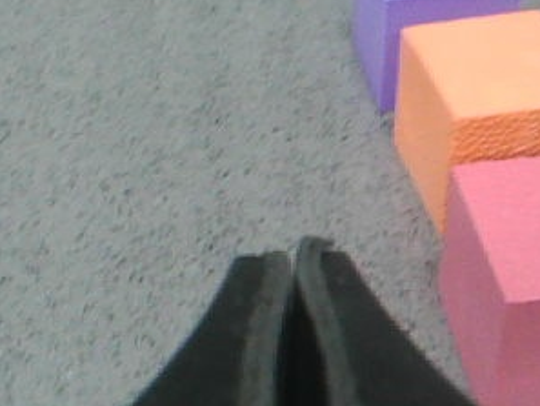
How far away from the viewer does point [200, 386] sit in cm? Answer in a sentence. Point [200, 386] sits about 8.2 cm away.
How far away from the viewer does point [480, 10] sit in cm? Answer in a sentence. Point [480, 10] sits about 38.0 cm away.
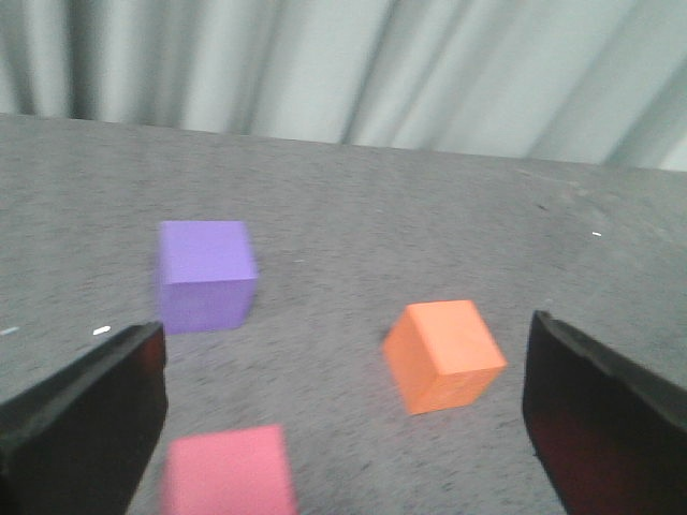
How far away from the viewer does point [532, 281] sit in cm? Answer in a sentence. Point [532, 281] sits about 57.8 cm away.
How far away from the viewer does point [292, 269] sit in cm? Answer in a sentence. Point [292, 269] sits about 48.1 cm away.
